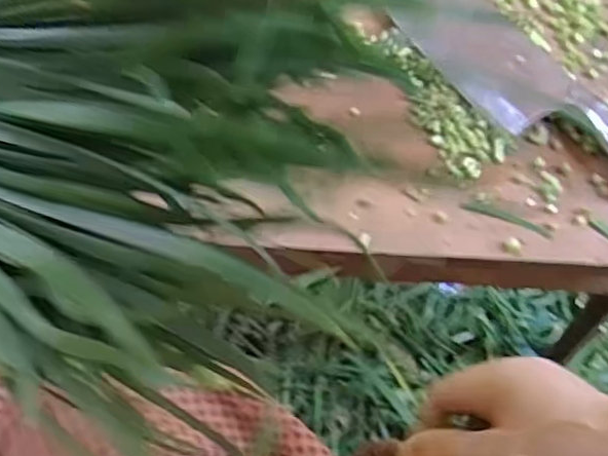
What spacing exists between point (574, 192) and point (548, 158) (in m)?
0.034

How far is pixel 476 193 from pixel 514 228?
0.138 ft

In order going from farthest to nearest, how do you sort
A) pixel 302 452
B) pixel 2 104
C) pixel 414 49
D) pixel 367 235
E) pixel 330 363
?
1. pixel 330 363
2. pixel 414 49
3. pixel 367 235
4. pixel 302 452
5. pixel 2 104

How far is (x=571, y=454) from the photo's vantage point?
0.929 feet

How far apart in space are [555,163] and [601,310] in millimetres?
198

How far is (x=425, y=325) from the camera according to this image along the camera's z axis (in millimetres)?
805

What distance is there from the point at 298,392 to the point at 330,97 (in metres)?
0.365

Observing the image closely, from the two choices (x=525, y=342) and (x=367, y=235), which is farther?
(x=525, y=342)

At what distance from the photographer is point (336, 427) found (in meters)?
0.743

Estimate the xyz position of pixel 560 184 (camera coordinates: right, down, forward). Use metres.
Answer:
(0.195, -0.033, 0.500)

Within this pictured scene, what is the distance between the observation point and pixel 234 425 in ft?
1.468

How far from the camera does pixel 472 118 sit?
0.528 m

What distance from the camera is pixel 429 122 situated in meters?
0.528

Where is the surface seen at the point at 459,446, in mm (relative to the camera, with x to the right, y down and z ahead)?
(78, 109, 321)

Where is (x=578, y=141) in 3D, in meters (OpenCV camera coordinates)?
(0.217, -0.068, 0.521)

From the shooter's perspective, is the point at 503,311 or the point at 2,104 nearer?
the point at 2,104

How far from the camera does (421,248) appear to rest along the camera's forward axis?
1.596 feet

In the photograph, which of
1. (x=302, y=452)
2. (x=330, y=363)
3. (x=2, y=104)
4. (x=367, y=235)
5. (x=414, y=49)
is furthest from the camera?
(x=330, y=363)

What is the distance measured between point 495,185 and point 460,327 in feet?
1.095

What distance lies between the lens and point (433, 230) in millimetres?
493

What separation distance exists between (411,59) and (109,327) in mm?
399

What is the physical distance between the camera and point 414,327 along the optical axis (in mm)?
804
